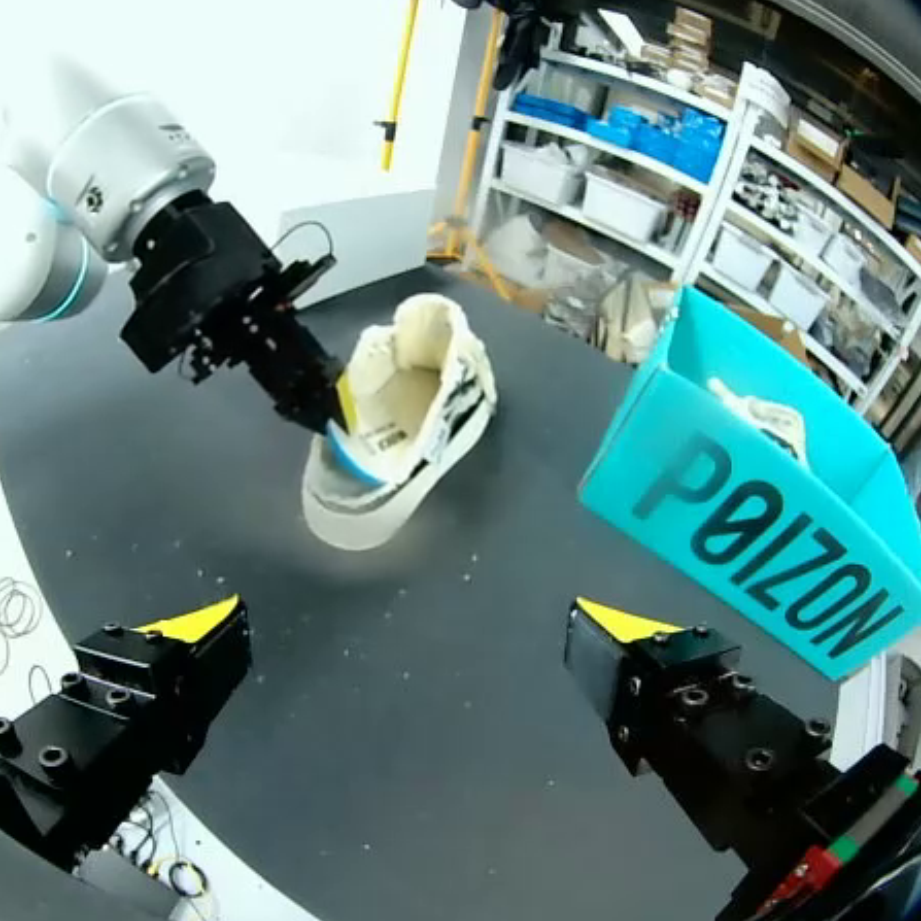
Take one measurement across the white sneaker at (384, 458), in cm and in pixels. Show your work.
Real size: about 19.4 cm
Endpoints: (341, 546), (459, 309)
Apparent size = sqrt((459 - 341)^2 + (546 - 309)^2) = 265 px
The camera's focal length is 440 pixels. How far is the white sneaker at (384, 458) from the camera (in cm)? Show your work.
Depth = focal length * real size / apparent size = 440 * 19.4 / 265 = 32.2 cm
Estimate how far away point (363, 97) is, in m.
1.424
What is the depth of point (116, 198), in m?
0.173
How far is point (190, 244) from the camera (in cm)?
19.9
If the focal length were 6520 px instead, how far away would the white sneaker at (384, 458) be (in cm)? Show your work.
Depth = focal length * real size / apparent size = 6520 * 19.4 / 265 = 477.3 cm
